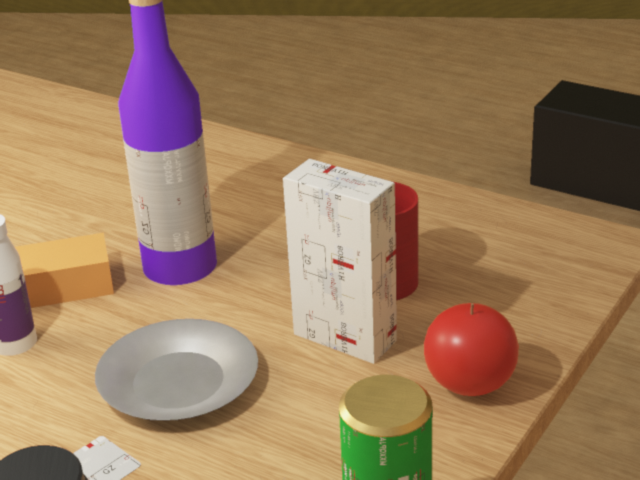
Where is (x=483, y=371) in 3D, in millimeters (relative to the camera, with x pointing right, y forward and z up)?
(135, 989, -108)

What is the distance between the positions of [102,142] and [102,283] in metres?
0.337

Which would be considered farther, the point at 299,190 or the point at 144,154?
the point at 144,154

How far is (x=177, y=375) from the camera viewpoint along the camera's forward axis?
1067mm

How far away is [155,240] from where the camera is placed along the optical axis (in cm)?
117.2

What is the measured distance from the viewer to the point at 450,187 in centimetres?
133.8

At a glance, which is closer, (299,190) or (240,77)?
(299,190)

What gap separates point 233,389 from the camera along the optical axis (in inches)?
40.58

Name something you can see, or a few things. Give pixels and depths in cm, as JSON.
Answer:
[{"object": "box", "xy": [342, 258], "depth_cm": 103.4}]

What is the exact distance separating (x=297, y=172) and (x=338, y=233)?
65 millimetres

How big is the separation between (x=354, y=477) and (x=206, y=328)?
29.9 centimetres

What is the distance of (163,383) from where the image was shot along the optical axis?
1.058 m

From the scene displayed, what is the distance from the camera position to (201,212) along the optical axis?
3.840 feet

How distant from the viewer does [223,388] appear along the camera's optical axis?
1.044 metres

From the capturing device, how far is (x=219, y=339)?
1095 mm

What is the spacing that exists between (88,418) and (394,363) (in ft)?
0.894

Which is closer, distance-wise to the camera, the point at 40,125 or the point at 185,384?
the point at 185,384

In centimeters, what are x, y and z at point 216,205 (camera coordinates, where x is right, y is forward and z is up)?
(-11.4, 132.7, 3.8)
